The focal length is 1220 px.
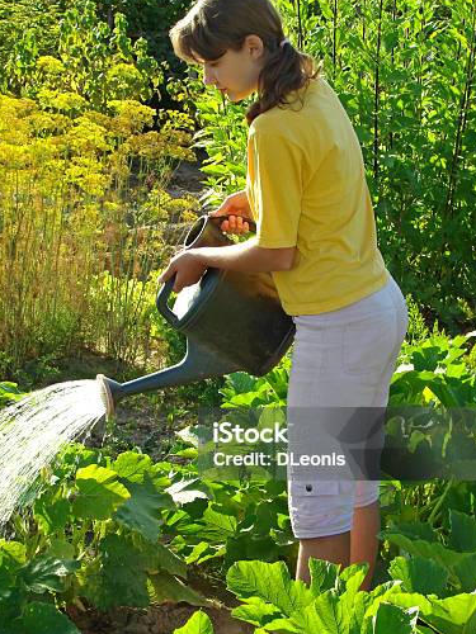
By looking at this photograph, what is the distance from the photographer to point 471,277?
541cm

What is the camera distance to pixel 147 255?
5.44 meters

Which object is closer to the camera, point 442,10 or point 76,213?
point 76,213

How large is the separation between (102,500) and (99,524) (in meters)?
0.26

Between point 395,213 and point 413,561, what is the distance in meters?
3.02

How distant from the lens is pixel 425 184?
16.8 feet

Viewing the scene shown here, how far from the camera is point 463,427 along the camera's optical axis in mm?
3165

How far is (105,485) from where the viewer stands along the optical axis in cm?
270

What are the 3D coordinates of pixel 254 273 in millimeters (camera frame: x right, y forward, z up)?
(36, 2684, 96)

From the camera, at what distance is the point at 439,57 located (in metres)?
5.16

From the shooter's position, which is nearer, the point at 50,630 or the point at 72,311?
the point at 50,630

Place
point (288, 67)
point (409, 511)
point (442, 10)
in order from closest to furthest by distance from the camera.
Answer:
point (288, 67), point (409, 511), point (442, 10)

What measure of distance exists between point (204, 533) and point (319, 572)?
92 centimetres

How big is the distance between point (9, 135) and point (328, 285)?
7.96 ft

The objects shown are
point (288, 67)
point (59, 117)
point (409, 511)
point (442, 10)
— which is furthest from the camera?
point (442, 10)

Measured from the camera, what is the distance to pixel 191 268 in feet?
8.64

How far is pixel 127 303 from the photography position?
201 inches

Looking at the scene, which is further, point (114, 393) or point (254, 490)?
point (254, 490)

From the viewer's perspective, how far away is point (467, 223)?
210 inches

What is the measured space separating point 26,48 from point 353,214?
4.67m

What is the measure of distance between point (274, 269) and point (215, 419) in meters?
1.70

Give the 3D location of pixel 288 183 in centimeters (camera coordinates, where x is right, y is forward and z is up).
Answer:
(10, 243, 27)

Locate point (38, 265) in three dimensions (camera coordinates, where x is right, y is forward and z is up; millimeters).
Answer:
(-818, 4995, 211)
